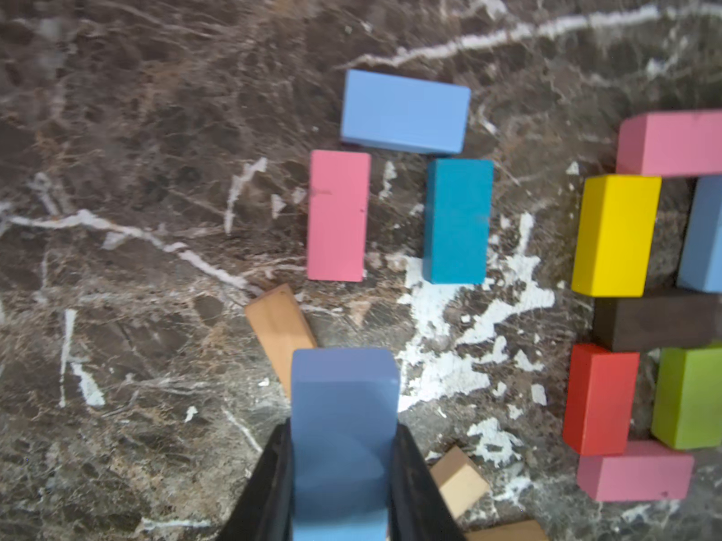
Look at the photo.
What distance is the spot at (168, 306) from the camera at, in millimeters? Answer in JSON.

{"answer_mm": 162}

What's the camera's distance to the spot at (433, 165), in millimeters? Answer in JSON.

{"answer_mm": 157}

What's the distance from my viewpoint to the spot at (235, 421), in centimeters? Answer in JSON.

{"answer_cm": 17.6}

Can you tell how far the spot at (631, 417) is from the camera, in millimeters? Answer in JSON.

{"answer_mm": 208}

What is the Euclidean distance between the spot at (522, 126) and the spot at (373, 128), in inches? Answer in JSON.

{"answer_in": 3.4}

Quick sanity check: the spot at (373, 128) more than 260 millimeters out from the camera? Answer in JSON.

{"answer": false}

